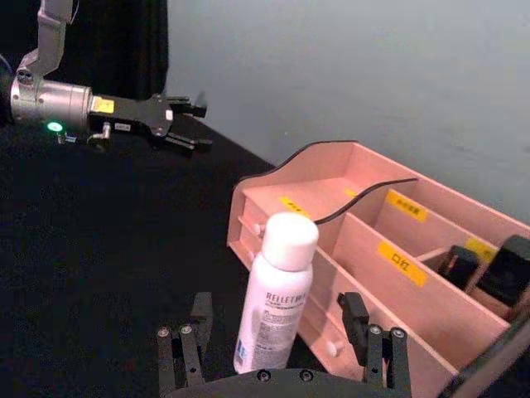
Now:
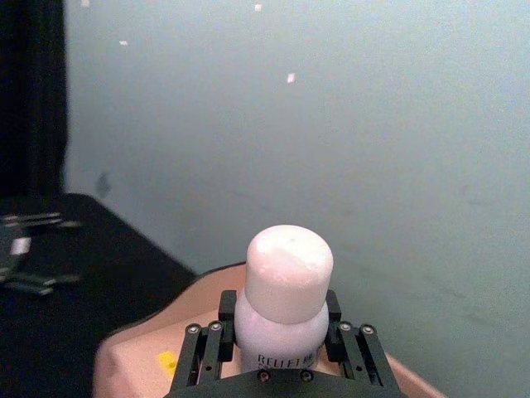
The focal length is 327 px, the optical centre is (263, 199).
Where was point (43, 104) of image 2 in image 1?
[147, 33]
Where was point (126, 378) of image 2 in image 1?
[257, 206]
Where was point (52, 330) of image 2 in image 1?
[183, 197]
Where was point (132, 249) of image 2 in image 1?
[231, 154]
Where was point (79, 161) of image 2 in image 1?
[176, 85]
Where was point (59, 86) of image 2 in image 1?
[159, 15]
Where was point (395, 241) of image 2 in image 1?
[491, 118]
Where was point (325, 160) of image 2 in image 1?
[425, 47]
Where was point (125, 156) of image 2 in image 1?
[221, 74]
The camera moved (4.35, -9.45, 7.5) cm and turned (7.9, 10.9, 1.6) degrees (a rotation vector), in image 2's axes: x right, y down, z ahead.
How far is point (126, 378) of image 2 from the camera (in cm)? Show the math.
Match in image 1: (257, 206)
Lens distortion: small
Corrected for the turn = (257, 206) rotated by (-7.9, -10.9, -1.6) degrees = (194, 253)
Parallax in y = 253 - 378 = -125 px
Pixels from centre = 253 - 199 = 54 px
Depth = (focal length * move down - pixels from centre * move ahead) / parallax = (327 * (-9.45) - 54 * 7.5) / (-125) = (-3090.15 - 405) / (-125) = -3495.15 / (-125) = 28.0 cm
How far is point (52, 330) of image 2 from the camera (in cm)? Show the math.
Match in image 1: (183, 197)
Lens distortion: small
Corrected for the turn = (183, 197) rotated by (-7.9, -10.9, -1.6) degrees = (112, 247)
Parallax in y = 247 - 330 = -83 px
Pixels from centre = 247 - 199 = 48 px
Depth = (focal length * move down - pixels from centre * move ahead) / parallax = (327 * (-9.45) - 48 * 7.5) / (-83) = (-3090.15 - 360) / (-83) = -3450.15 / (-83) = 41.6 cm
